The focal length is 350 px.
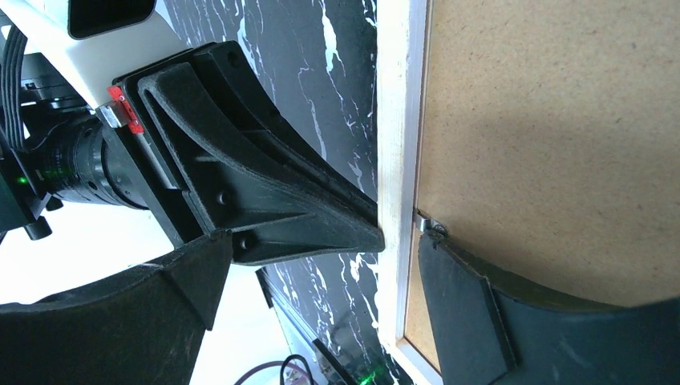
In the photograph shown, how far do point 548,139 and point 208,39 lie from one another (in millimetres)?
347

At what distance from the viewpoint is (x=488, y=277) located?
0.090 m

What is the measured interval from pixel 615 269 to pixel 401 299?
0.351 ft

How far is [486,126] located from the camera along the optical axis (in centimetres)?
10.6

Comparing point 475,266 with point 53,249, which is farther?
point 53,249

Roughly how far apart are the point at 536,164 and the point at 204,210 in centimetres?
13.5

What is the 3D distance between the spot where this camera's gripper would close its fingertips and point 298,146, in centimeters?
4.9

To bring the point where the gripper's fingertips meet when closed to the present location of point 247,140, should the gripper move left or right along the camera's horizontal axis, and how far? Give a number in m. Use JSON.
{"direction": "left", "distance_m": 0.033}

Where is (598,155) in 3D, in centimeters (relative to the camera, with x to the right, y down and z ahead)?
(6.3, -1.0, 8.4)

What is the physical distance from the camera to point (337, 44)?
0.171 metres

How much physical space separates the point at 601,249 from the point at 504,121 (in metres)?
0.043

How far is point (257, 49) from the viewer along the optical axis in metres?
0.257

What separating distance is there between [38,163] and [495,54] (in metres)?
0.239

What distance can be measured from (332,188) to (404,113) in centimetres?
6.0

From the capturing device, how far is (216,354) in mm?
639

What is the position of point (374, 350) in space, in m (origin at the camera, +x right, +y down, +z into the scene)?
(0.029, 0.134, 0.299)

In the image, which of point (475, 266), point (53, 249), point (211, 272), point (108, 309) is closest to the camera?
point (108, 309)

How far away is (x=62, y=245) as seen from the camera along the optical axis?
0.468 m

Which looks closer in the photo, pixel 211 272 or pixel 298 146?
pixel 211 272

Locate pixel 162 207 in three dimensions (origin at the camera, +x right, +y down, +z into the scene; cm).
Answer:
(-8.3, 0.5, 16.1)

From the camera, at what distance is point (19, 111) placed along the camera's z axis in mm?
179

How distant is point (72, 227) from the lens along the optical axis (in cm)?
47.0

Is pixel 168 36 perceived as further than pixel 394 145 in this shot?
Yes

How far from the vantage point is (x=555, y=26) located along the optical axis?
0.081 meters

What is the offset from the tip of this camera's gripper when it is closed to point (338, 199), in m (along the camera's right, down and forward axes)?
(0.007, -0.016, 0.018)

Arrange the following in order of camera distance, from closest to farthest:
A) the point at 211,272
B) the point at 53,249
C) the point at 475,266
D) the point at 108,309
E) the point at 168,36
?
the point at 108,309 < the point at 475,266 < the point at 211,272 < the point at 168,36 < the point at 53,249

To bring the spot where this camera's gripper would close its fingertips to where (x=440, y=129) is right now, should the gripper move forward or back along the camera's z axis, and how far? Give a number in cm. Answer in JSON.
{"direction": "back", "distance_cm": 2.7}
